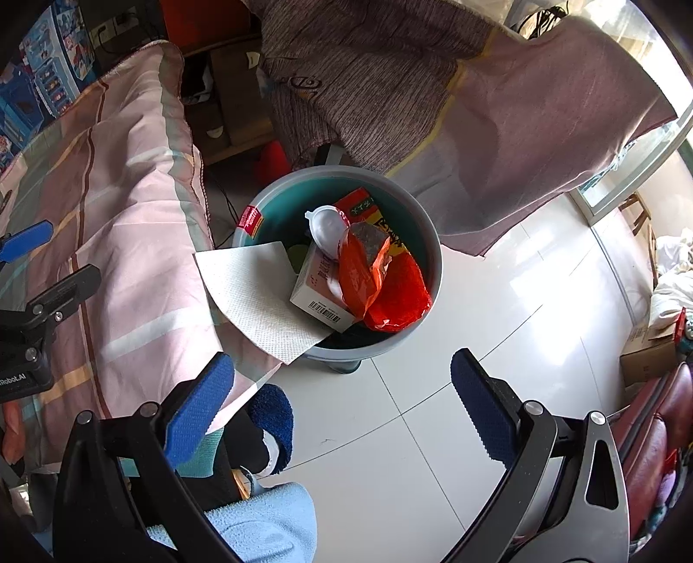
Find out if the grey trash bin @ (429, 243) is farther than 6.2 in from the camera Yes.
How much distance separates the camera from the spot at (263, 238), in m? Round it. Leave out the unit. 0.34
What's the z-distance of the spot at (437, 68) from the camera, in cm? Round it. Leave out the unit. 36
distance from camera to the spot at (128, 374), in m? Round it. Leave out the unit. 0.15
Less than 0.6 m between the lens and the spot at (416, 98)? Yes.
